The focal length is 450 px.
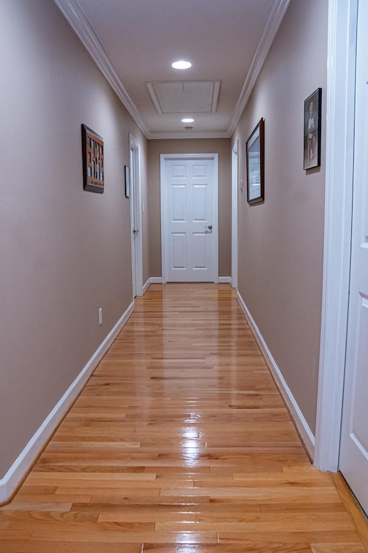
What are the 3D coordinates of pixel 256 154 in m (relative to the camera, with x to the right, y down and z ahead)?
(0.64, -1.07, 3.94)

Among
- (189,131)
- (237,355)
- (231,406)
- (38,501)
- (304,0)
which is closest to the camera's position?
(38,501)

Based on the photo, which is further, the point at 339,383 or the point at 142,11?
the point at 142,11

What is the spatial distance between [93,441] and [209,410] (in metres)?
0.70

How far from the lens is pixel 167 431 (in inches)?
93.0

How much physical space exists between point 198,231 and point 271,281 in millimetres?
4199

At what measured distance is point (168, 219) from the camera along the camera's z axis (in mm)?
7408

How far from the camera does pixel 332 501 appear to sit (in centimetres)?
175

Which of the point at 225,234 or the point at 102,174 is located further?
the point at 225,234

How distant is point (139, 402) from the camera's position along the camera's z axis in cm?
274

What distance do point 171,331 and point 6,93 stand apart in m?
2.94

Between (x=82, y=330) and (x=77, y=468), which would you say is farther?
(x=82, y=330)

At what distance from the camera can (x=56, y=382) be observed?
2473 millimetres

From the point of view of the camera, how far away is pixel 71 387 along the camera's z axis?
275 cm

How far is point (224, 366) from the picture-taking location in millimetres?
3377

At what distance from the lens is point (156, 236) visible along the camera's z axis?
740 cm

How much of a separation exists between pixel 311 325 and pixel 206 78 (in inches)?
118

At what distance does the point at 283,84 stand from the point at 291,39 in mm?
290

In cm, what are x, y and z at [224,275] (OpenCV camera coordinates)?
(68, -2, 746)

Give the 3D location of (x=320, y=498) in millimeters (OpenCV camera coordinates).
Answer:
(547, 888, 1770)

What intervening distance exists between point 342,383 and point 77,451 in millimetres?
1300

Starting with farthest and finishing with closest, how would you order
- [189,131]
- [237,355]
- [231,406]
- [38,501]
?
1. [189,131]
2. [237,355]
3. [231,406]
4. [38,501]

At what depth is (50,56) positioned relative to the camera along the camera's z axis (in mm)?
2413
